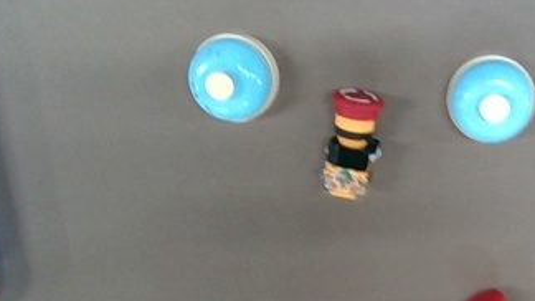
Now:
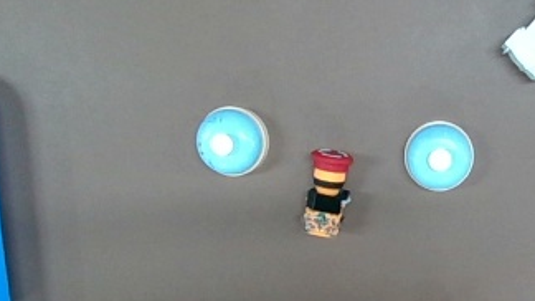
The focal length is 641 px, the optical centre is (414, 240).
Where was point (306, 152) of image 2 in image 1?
[325, 92]
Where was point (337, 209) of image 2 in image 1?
[364, 165]
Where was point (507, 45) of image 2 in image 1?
out of view
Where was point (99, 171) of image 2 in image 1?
[74, 112]
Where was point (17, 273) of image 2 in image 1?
out of view
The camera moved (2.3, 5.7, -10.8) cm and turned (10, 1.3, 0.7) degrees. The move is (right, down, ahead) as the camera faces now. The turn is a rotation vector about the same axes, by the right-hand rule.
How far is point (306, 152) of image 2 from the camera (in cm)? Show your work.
In image 1: (325, 92)
Lens distortion: small
Corrected for the turn = (325, 92) rotated by (-10, -1.3, -0.7) degrees = (311, 207)
Shift in y = 207 - 152 = 55 px
Pixels from centre = 207 - 240 = -33 px
Depth = (focal length * move down - pixels from centre * move ahead) / shift = (641 * 5.7 - (-33) * (-10.8)) / 55 = (3653.7 - 356.4) / 55 = 3297.3 / 55 = 60.0 cm
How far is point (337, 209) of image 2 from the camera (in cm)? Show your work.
In image 1: (364, 165)
Lens distortion: small
Corrected for the turn = (364, 165) rotated by (-10, -1.3, -0.7) degrees = (349, 278)
Shift in y = 278 - 209 = 69 px
Pixels from centre = 278 - 240 = 38 px
Depth = (focal length * move down - pixels from centre * move ahead) / shift = (641 * 5.7 - 38 * (-10.8)) / 69 = (3653.7 - (-410.4)) / 69 = 4064.1 / 69 = 58.9 cm
